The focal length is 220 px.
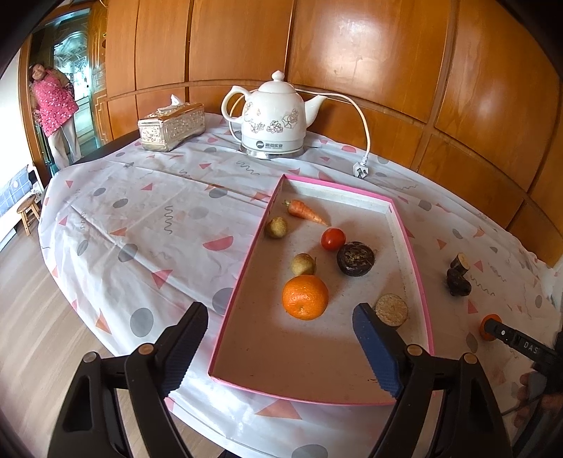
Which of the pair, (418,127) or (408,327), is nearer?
(408,327)

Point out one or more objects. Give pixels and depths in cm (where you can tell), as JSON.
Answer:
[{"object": "tissue box", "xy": [171, 126], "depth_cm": 43.2}, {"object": "white kettle", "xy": [273, 116], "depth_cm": 37.7}, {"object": "carrot", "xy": [306, 212], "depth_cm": 28.6}, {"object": "pink-rimmed tray", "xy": [246, 282]}, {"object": "dark round fruit", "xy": [355, 258], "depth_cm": 22.2}, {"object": "tomato", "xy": [333, 239], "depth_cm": 24.2}]

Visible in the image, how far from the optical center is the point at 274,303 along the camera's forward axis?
0.659 ft

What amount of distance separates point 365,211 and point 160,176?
1.257 feet

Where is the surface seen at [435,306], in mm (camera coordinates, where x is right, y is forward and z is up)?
(199, 216, -77)

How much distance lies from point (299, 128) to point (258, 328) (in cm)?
40.1

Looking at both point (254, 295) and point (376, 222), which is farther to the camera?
point (376, 222)

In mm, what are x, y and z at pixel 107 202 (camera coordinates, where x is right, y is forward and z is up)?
(-314, 296, 78)

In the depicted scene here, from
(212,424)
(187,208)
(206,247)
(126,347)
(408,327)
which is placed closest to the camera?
(212,424)

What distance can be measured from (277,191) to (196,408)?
11.04 inches

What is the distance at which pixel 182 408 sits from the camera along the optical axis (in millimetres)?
135

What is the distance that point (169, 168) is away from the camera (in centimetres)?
38.9

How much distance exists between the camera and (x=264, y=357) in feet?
0.537

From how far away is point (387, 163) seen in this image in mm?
455

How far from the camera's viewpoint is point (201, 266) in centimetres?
22.6

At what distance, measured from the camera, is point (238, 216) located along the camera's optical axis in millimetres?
292

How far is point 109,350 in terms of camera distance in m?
0.169

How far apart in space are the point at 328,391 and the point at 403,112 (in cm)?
55.5
